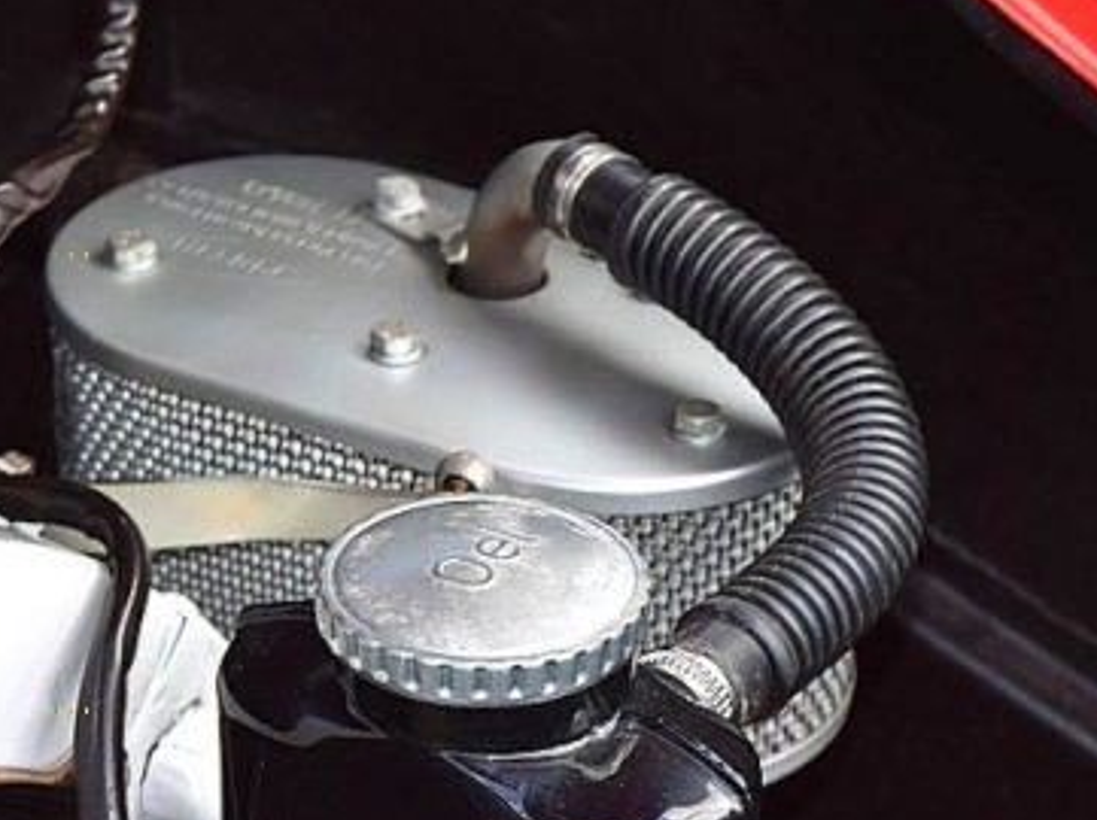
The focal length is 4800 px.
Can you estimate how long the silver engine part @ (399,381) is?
185 millimeters
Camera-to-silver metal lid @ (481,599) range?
940 millimeters
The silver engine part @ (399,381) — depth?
1132 millimeters
